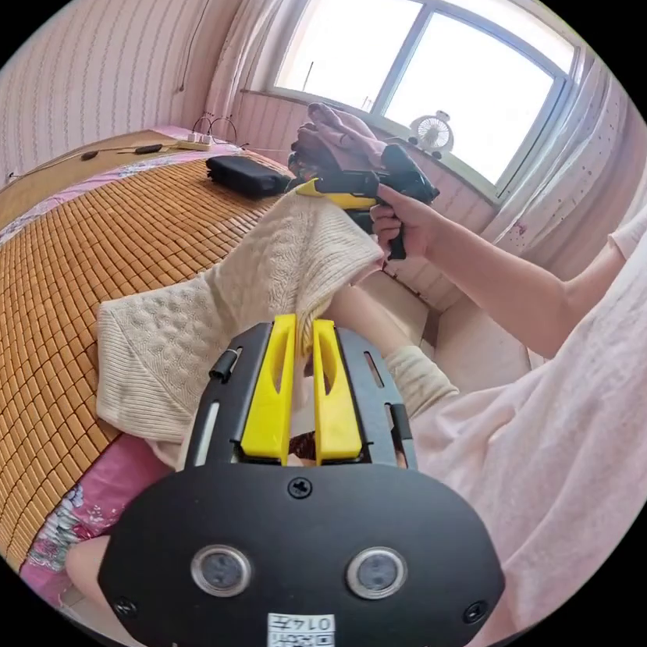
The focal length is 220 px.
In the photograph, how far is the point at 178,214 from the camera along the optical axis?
46.5 centimetres

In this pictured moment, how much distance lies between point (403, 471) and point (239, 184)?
0.789 metres

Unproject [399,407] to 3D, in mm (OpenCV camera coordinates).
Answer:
(28, 31, 76)

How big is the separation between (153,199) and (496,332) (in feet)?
4.708

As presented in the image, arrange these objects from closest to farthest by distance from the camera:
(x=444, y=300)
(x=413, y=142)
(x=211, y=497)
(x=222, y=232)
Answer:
(x=211, y=497) → (x=222, y=232) → (x=413, y=142) → (x=444, y=300)

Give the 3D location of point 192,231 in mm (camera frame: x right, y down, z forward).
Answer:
(-313, -221, 441)

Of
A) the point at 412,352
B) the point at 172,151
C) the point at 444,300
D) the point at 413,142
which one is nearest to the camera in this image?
the point at 412,352

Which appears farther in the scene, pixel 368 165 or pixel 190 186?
pixel 190 186

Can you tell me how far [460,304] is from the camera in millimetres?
1360

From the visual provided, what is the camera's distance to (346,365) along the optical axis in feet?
0.299

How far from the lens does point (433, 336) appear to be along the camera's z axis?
1388mm

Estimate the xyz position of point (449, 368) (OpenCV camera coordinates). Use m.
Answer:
(0.666, 0.241, 1.051)

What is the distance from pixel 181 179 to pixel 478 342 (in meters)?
1.459

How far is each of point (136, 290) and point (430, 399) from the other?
0.493 metres

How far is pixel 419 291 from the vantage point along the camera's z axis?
1.518 metres

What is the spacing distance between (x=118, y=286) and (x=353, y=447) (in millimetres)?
455

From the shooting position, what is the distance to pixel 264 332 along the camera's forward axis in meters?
0.103

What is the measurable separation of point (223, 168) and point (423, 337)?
1.381 m

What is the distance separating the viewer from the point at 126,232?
0.363 meters

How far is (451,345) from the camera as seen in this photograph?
1175 millimetres

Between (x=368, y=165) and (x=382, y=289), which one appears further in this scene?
(x=382, y=289)

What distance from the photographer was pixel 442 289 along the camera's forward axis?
142.8 cm

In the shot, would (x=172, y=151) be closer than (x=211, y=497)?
No
